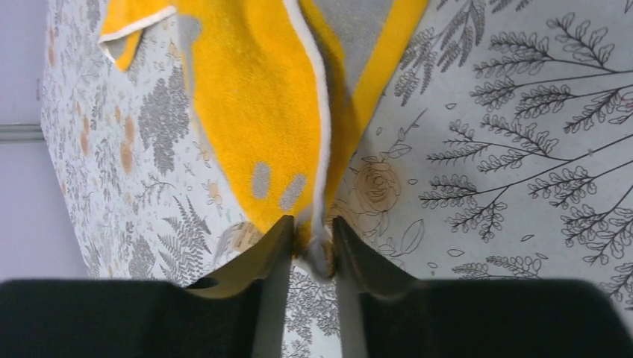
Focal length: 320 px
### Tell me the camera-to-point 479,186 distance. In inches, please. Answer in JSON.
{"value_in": 5.2}

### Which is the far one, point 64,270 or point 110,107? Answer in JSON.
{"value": "point 64,270"}

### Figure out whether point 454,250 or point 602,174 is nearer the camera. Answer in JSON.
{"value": "point 602,174"}

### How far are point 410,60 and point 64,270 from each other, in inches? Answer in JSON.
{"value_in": 30.9}

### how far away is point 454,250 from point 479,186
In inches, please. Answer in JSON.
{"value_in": 1.2}

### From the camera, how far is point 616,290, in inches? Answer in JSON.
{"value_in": 4.2}

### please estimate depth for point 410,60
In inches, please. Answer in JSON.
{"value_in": 5.6}

